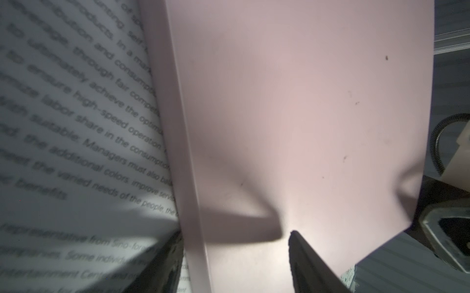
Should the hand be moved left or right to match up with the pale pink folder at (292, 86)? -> Right.
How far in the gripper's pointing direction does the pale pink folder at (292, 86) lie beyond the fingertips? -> Roughly 0.028 m.
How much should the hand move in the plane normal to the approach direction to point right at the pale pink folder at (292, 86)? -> Right: 0.031 m, then up: 0.075 m.
